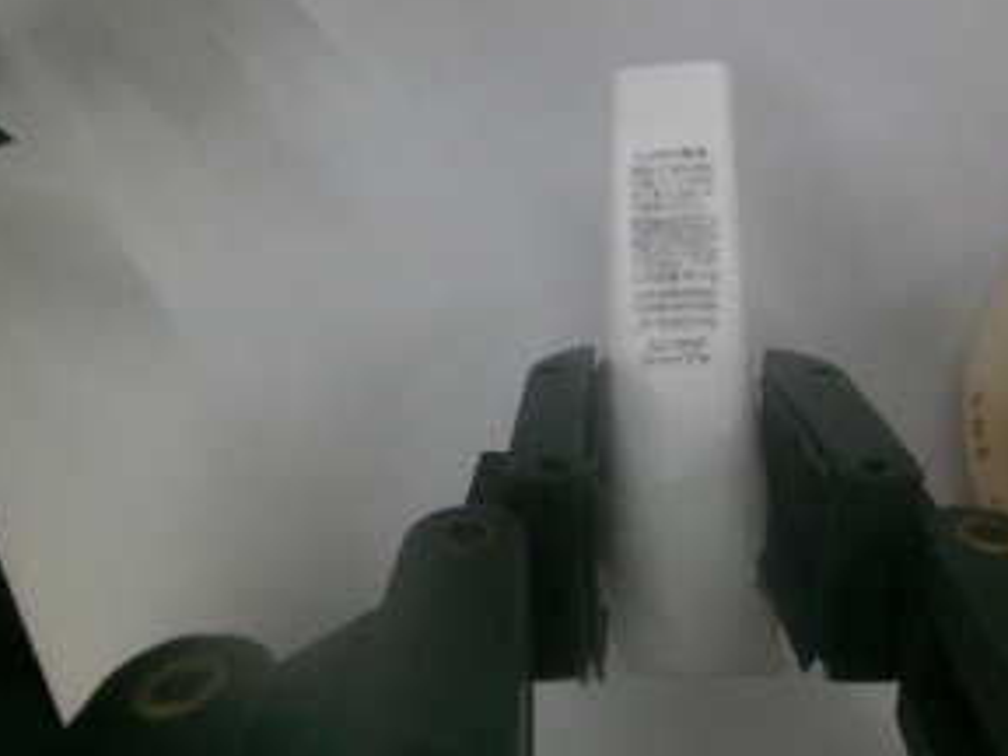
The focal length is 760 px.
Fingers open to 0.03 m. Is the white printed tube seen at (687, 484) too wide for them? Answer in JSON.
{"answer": false}

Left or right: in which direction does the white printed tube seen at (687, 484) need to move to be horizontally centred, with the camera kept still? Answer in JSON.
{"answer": "left"}

